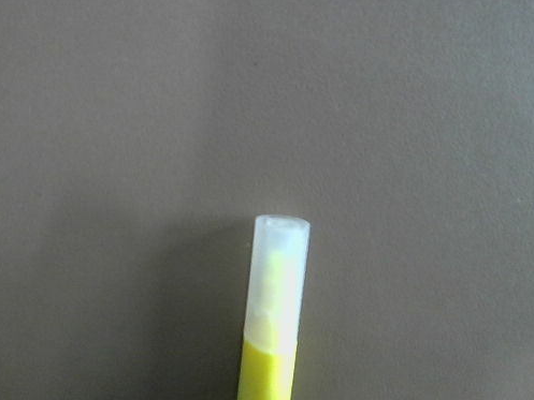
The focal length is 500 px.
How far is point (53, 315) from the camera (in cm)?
14.9
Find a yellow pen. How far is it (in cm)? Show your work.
Position in the image: (280, 236)
Edges: (248, 306), (299, 312)
Apparent span = √((299 − 248)² + (312 − 306)²) = 51 px
Real span ≈ 1.5 cm
Distance = focal length × real span ÷ apparent span = 500 × 1.5 ÷ 51 = 14.7 cm
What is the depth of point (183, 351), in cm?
15.1
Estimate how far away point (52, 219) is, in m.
0.146
